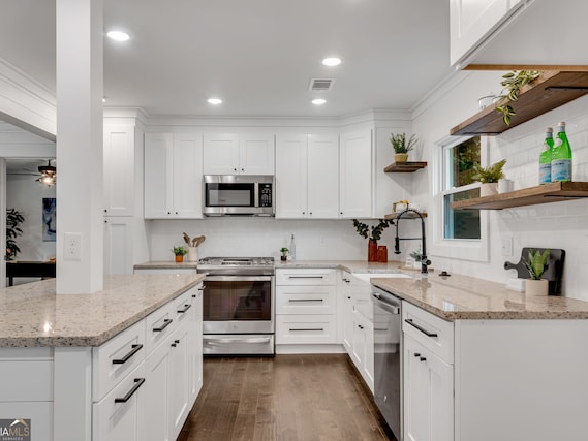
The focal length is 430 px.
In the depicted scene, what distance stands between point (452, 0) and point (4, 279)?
17.5 feet

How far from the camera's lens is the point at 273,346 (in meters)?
4.35

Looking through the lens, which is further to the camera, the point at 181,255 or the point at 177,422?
the point at 181,255

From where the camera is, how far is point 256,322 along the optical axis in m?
4.35

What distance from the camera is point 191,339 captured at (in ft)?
9.09

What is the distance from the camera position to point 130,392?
1520 millimetres

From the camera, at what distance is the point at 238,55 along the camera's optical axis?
3.15 metres

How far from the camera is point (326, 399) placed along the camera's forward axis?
321cm

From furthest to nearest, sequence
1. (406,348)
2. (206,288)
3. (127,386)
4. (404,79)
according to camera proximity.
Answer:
(206,288) > (404,79) > (406,348) > (127,386)

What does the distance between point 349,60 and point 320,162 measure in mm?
1644

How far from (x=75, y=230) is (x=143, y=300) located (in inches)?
19.9

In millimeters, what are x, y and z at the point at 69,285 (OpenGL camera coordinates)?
(-1094, -318, -2119)

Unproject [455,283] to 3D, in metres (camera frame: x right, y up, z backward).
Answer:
(1.01, -0.40, -2.72)

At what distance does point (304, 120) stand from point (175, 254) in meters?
2.06

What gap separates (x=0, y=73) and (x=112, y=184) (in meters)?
1.42

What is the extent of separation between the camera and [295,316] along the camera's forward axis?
4.39 meters

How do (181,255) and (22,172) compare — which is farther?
(22,172)

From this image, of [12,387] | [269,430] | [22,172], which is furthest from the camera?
[22,172]

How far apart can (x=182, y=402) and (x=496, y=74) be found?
9.12ft

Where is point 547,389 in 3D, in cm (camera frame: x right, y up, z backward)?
(97, -65, -166)

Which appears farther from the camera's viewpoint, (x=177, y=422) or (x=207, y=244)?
(x=207, y=244)

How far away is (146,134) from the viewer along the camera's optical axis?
4748 mm

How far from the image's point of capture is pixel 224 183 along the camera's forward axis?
15.4 feet
